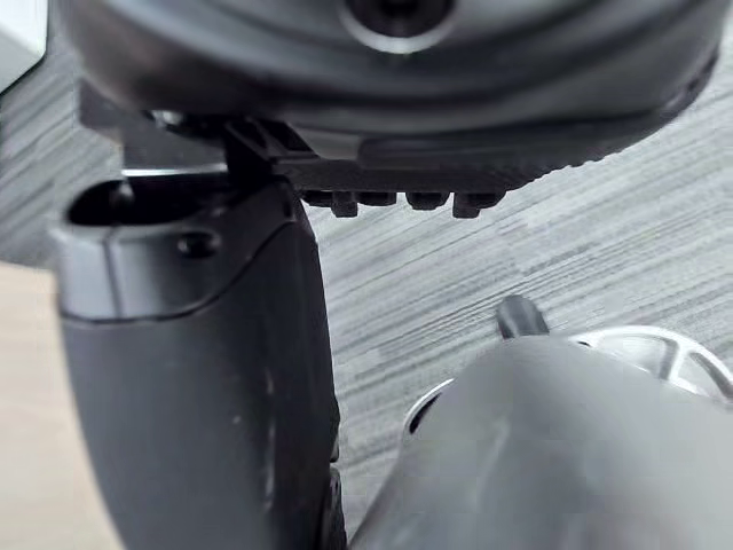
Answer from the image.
**I'd like the distance from the camera to the spot at 420,230. Use inches. No need to be exact.**
~26 inches.

**Could you estimate how far the spot at 477,307 is from the camera (inches)? No need to be exact.**
~23 inches.

**Need the closer of the spot at 371,291 and the spot at 617,269 to the camera.**
The spot at 617,269.

**For this image, determine the depth of the spot at 535,272. Use inches. No need to be exact.**
~22 inches.

**What's the depth of the spot at 518,173 in this frame (inches)? No need to be exact.**
~3 inches.

**How far is the spot at 371,291 to the spot at 535,272 (inches)? No need to be exact.**
~11 inches.

